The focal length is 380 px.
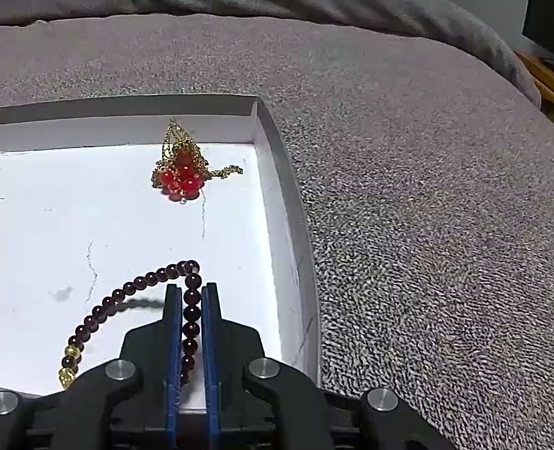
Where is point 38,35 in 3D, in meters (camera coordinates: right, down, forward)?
(-0.377, -0.317, 0.469)

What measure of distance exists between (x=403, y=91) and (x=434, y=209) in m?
0.21

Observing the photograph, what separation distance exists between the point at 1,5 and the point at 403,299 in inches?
33.85

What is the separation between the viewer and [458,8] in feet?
1.96

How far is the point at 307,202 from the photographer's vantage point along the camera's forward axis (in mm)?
213

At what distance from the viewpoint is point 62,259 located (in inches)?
6.31

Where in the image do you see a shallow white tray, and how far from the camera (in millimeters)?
(282, 172), 187 millimeters

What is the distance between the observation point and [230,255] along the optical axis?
176mm

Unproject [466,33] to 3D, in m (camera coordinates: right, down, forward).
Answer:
(0.383, -0.344, 0.583)

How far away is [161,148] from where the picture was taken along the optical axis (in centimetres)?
23.3

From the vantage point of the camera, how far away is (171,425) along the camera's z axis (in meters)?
0.06

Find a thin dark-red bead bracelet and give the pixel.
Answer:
[127,289]

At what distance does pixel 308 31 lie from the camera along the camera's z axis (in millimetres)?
521

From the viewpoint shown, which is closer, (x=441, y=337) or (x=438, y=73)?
(x=441, y=337)

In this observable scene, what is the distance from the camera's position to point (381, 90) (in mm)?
369

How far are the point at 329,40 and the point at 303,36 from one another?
0.04m

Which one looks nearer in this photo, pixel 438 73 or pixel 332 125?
pixel 332 125

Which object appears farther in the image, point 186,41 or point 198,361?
point 186,41

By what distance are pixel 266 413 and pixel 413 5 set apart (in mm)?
714
